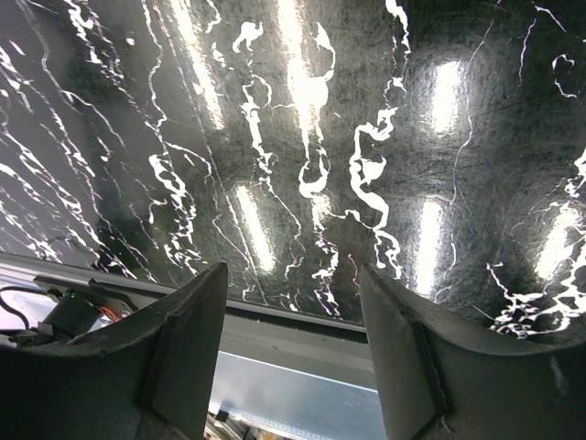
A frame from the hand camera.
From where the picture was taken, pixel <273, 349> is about 0.493 m away.
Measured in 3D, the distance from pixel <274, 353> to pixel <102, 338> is 0.455 m.
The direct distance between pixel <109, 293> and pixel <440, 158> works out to 0.505 m.
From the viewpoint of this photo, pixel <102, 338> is 0.073 m away.
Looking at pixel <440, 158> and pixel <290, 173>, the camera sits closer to pixel <440, 158>.
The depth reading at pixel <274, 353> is 0.501 m.
